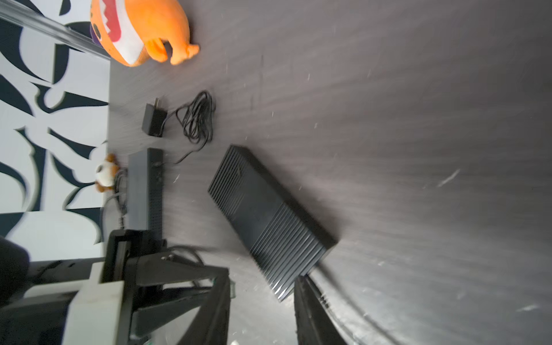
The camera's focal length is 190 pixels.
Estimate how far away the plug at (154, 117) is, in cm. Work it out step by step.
Physical size ~ 3.9 cm
Endpoints: (144, 115), (164, 119)
Apparent size = sqrt((164 - 144)**2 + (119 - 115)**2) = 20 px
Depth = focal length * physical size / apparent size = 190 * 3.9 / 20 = 37.0 cm
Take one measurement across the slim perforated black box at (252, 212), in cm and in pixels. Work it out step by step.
Physical size ~ 13.7 cm
Endpoints: (215, 174), (308, 271)
Apparent size = sqrt((308 - 215)**2 + (271 - 174)**2) = 134 px
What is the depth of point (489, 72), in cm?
11.7
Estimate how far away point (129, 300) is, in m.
0.154
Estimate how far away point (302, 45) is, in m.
0.195
